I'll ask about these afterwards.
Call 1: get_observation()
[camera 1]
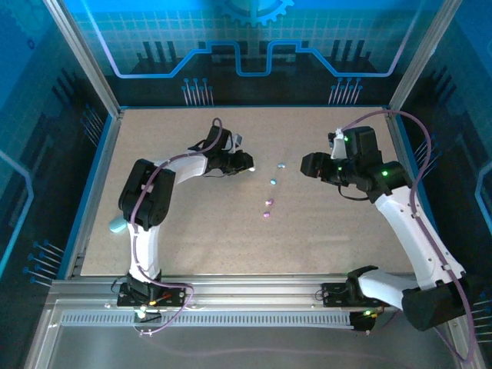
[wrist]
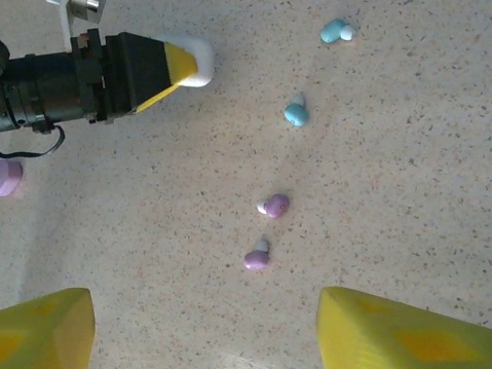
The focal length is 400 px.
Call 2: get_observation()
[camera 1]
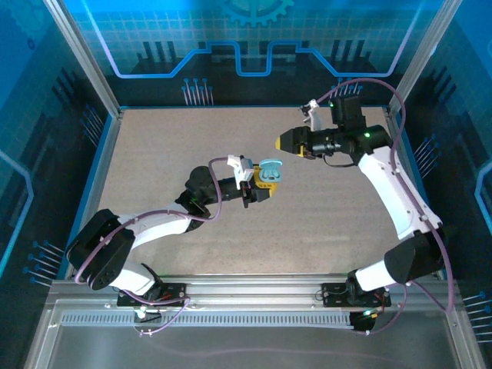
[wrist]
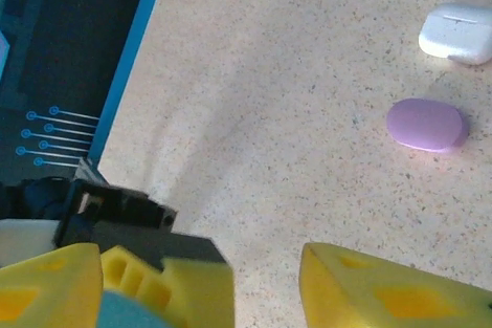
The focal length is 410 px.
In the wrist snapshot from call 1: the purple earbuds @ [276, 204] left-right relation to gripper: right
